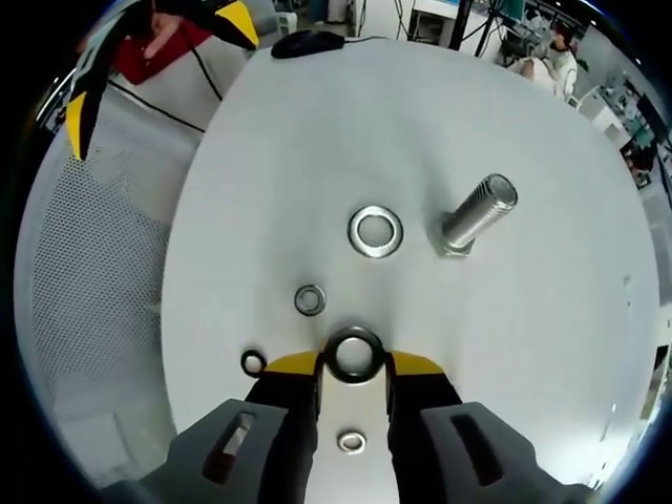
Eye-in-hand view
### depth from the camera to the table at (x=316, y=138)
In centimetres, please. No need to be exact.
Approximately 17 centimetres

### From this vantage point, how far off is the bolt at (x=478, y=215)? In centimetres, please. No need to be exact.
Approximately 9 centimetres

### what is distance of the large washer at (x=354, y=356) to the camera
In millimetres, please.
Approximately 123 millimetres

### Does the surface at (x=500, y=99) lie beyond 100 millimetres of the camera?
Yes

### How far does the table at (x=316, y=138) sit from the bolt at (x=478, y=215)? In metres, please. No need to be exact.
Approximately 0.14 metres

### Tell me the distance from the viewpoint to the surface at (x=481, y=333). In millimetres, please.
Approximately 123 millimetres

